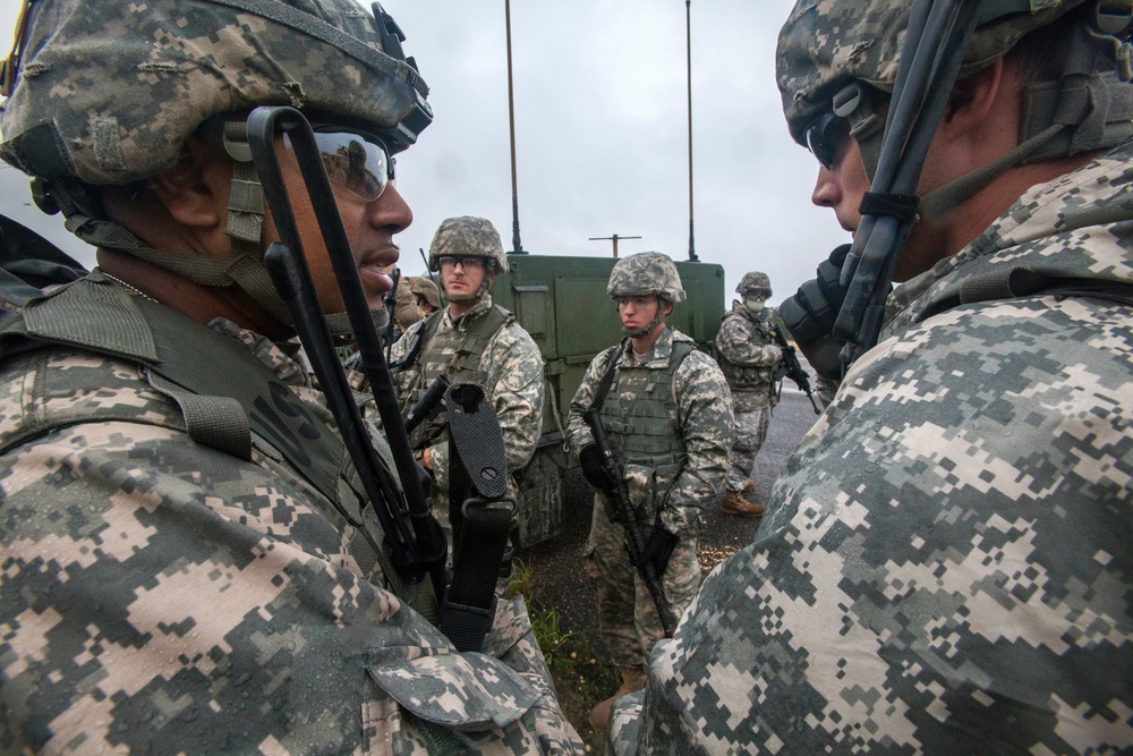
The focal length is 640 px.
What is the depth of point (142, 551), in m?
0.730
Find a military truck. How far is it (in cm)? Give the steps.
Position in the image: (571, 349)
Endpoints: (519, 544), (616, 261)
Apparent size = sqrt((616 - 519)**2 + (544 - 261)**2) = 299 px
Physical size ~ 164.8 cm
Distance from the camera = focal length * physical size / apparent size = 640 * 164.8 / 299 = 352.7 cm
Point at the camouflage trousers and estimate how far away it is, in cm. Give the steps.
Position in the image: (631, 589)
Endpoints: (599, 494), (647, 662)
Apparent size = sqrt((647 - 599)**2 + (662 - 494)**2) = 175 px
Physical size ~ 63.2 cm
Distance from the camera = focal length * physical size / apparent size = 640 * 63.2 / 175 = 231.1 cm
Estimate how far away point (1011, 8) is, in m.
0.946
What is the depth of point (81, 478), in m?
0.743
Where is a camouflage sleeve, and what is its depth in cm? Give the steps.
Position in the image: (699, 440)
Endpoints: (690, 526), (708, 356)
Apparent size = sqrt((708 - 690)**2 + (526 - 356)**2) = 171 px
Physical size ~ 59.4 cm
Distance from the camera = focal length * physical size / apparent size = 640 * 59.4 / 171 = 222.3 cm
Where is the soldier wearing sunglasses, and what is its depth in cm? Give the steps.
Position in the image: (470, 353)
Endpoints: (450, 532), (466, 217)
Apparent size = sqrt((466 - 450)**2 + (532 - 217)**2) = 315 px
Physical size ~ 121.7 cm
Distance from the camera = focal length * physical size / apparent size = 640 * 121.7 / 315 = 247.3 cm
